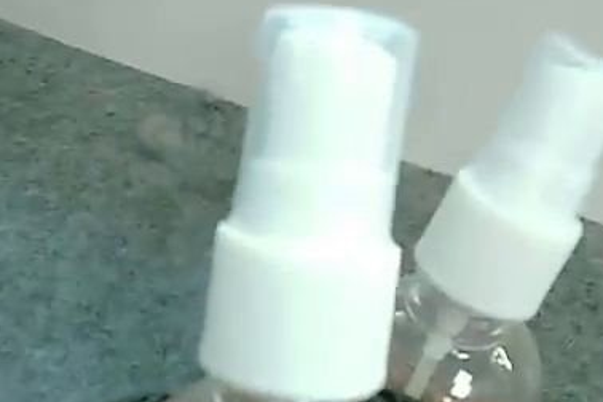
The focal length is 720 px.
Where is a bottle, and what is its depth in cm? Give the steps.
Pixel: (500, 238)
Endpoints: (433, 217), (564, 263)
Size in pixels = √((564 - 433)² + (263 - 217)²) = 139 px
Real size ≈ 2.1 cm
Depth = focal length × real size / size in pixels = 720 × 2.1 / 139 = 10.9 cm
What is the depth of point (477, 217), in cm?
11.1
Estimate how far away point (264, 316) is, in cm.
8.1
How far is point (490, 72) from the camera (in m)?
0.287
